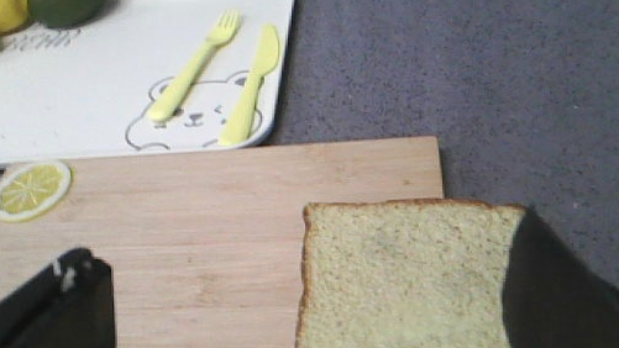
how far left-right is the bread at pixel (403, 275) relative to the hand
Answer in cm. Positive means right.
Answer:
5.6
Please estimate how far the bread at pixel (403, 275) lies ahead of the gripper tips along its pointing axis. Answer in cm.
Answer:
18.3
